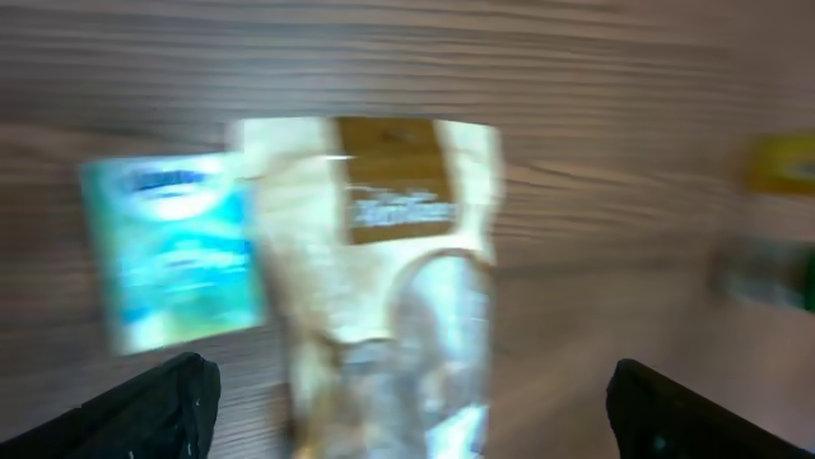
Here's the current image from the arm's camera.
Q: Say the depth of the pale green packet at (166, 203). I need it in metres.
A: approximately 0.153 metres
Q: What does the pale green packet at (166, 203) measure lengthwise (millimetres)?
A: approximately 71 millimetres
